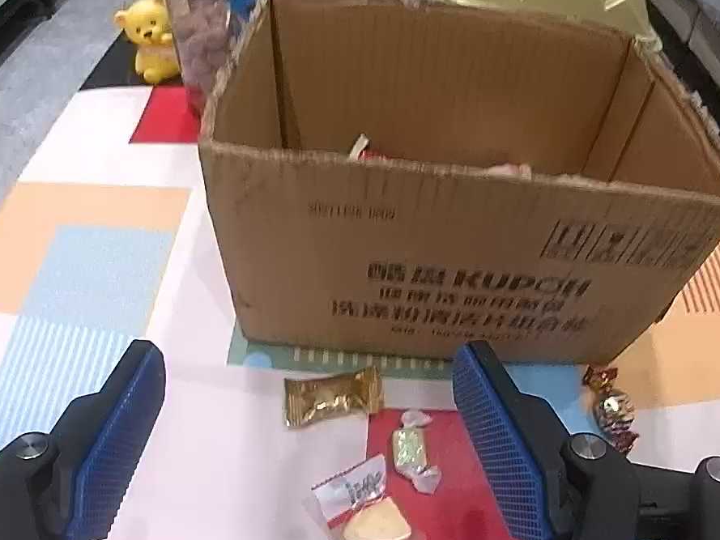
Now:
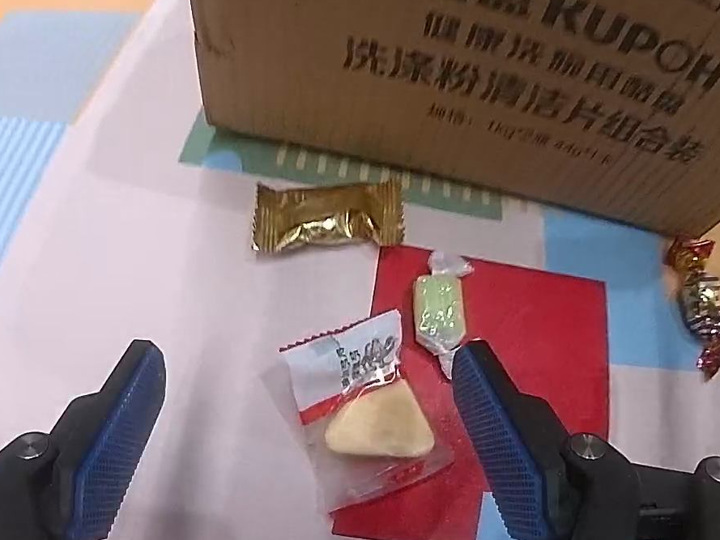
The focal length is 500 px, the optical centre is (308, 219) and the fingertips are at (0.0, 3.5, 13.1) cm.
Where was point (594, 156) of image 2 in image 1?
[509, 337]
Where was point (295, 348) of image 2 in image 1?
[321, 487]
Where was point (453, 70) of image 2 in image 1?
[401, 311]
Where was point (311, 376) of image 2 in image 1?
[332, 501]
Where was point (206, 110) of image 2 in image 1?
[240, 327]
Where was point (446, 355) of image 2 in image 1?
[416, 478]
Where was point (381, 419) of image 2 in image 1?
[377, 521]
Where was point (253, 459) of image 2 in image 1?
out of view
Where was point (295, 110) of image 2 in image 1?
[303, 331]
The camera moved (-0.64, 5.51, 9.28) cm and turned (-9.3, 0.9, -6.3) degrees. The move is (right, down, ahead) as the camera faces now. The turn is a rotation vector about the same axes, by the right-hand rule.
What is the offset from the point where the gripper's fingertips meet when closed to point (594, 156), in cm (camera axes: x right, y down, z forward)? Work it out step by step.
Match in image 1: (509, 337)
Lens distortion: too large to triangulate
Depth ~ 15.5 cm
Right of the camera ~ 10.1 cm
Down from the camera ~ -2.2 cm
Offset = (right, down, depth) - fingertips = (10.1, -2.2, 15.5) - (0.0, 3.5, 13.1) = (10.1, -5.7, 2.4) cm
Between the fingers? no
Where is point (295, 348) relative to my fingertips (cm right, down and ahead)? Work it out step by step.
Match in image 1: (321, 487)
Lens distortion: too large to triangulate
Depth ~ 14.1 cm
Right of the camera = (x - centre x) * depth / focal length = (295 - 308) * 14.1 / 500 = -0.4 cm
Down from the camera = (y - centre y) * depth / focal length = (348 - 219) * 14.1 / 500 = 3.6 cm
Offset = (right, down, depth) - fingertips = (-0.4, 3.6, 14.1) - (0.0, 3.5, 13.1) = (-0.4, 0.1, 1.0) cm
Between the fingers? maybe
